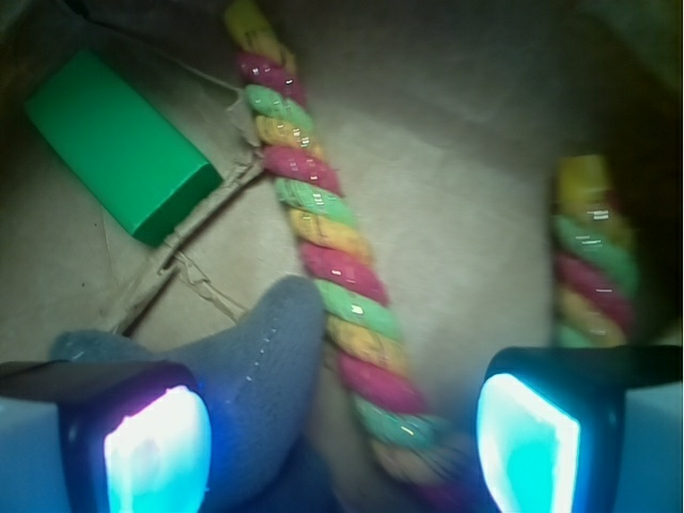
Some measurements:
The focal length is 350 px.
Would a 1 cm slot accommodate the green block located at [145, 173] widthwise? No
